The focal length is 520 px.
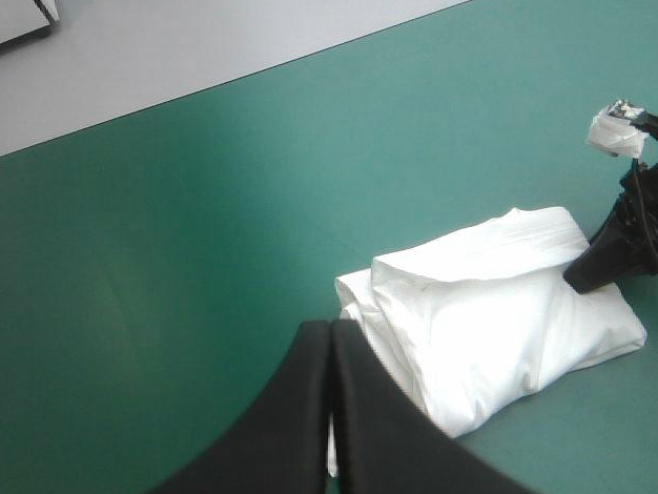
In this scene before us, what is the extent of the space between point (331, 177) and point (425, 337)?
0.20 meters

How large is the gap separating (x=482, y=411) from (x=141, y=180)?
416 millimetres

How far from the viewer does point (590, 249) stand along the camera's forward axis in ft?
1.43

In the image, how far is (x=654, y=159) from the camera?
20.16 inches

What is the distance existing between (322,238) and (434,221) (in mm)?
112

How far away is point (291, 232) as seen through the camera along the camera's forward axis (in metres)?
0.52

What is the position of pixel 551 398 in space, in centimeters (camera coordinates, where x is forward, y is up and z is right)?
(42.7, -12.1, 17.8)

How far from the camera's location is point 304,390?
0.09 meters

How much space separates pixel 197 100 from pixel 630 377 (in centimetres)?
52.3

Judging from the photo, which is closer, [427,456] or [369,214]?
[427,456]

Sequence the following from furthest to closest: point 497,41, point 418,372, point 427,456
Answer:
point 497,41 > point 418,372 > point 427,456

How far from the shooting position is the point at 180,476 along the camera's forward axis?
64 mm

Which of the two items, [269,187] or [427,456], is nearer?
[427,456]

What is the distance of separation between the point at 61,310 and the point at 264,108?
30.2cm

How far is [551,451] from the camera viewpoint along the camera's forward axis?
41.1cm

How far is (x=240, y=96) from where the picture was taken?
2.009 ft

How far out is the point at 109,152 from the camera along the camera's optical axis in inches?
23.47

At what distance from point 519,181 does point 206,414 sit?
36.6 cm

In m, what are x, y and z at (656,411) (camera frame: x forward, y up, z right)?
(0.414, -0.127, 0.253)

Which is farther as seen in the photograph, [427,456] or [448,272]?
[448,272]

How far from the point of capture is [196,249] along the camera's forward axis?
526 millimetres

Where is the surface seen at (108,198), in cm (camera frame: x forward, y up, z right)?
(56.8, 5.4, -24.0)

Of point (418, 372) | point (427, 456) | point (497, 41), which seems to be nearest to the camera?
point (427, 456)
